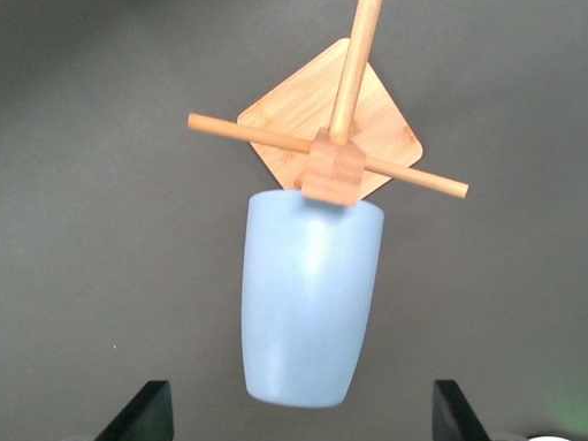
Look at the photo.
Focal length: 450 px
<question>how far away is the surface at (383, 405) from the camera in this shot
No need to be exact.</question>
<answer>602 mm</answer>
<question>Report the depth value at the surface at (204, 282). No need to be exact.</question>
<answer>581 mm</answer>
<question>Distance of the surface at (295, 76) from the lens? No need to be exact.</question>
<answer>512 mm</answer>
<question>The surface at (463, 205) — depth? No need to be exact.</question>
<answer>539 mm</answer>
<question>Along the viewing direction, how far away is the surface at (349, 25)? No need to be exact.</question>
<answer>507 mm</answer>
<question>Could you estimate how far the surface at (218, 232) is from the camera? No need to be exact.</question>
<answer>566 mm</answer>
